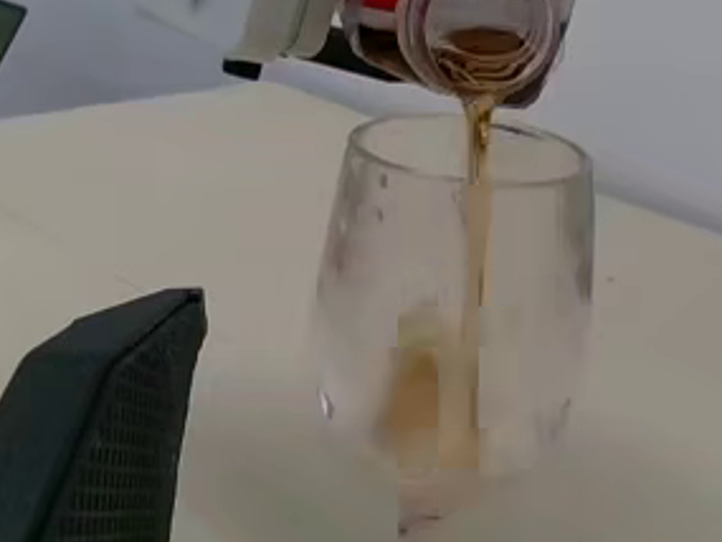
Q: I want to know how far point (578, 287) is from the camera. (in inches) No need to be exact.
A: roughly 9 in
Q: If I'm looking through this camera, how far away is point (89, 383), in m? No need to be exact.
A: roughly 0.08 m
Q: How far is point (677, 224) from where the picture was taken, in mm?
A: roughly 703 mm
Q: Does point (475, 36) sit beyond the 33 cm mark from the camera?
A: no
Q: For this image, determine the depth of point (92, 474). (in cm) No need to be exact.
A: roughly 7 cm
